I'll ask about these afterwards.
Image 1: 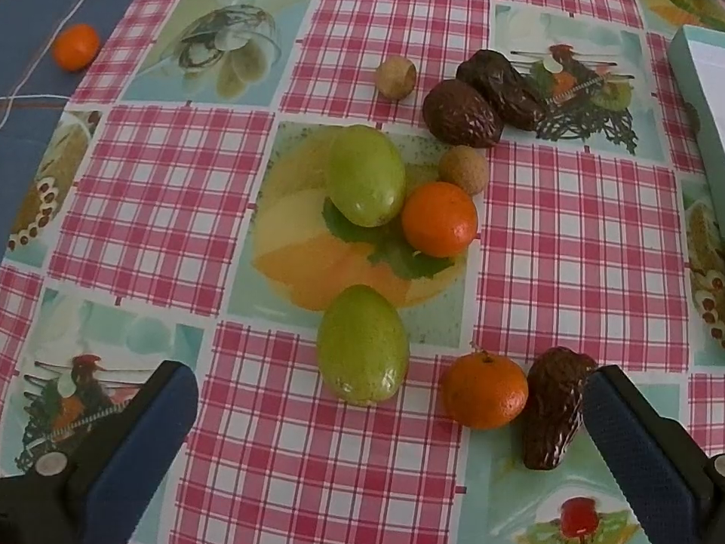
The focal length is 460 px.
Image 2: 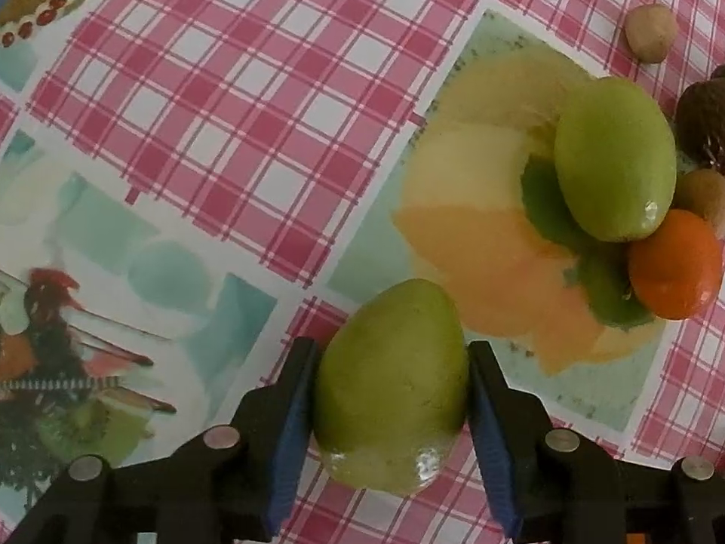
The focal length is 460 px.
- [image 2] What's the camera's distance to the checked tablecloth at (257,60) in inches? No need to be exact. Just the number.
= 5
